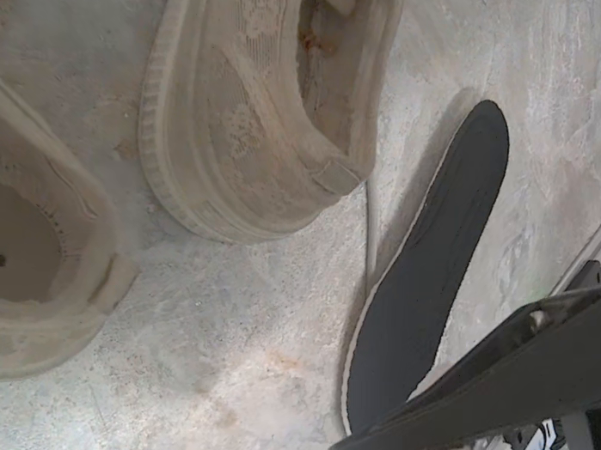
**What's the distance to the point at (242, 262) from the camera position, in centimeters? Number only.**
28.5

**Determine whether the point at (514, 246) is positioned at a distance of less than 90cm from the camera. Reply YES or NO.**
YES

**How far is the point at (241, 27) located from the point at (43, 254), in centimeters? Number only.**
9.8

